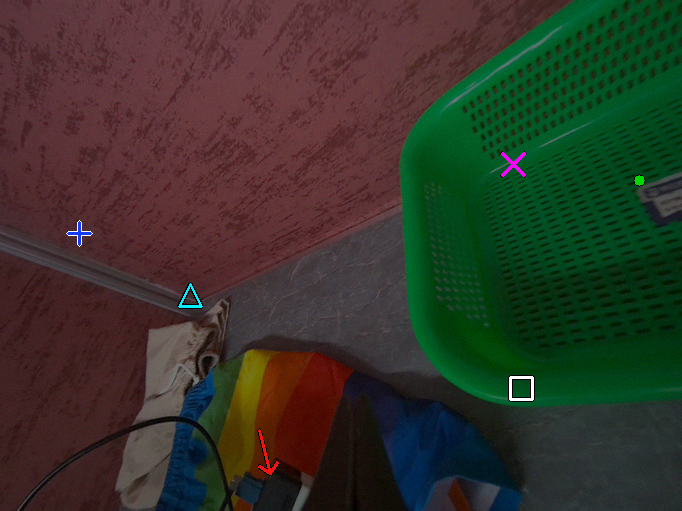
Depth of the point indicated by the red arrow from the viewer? Maybe 21.2 cm.
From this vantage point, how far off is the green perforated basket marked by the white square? Roughly 14.1 cm.
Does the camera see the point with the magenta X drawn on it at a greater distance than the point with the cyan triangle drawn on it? no
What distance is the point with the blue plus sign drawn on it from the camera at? Roughly 58.8 cm from the viewpoint.
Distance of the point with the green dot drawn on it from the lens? 21.8 cm from the camera.
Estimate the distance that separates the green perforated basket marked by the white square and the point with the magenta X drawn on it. It comes to 23.8 cm.
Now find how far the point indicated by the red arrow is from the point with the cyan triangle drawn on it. Just about 69.8 cm.
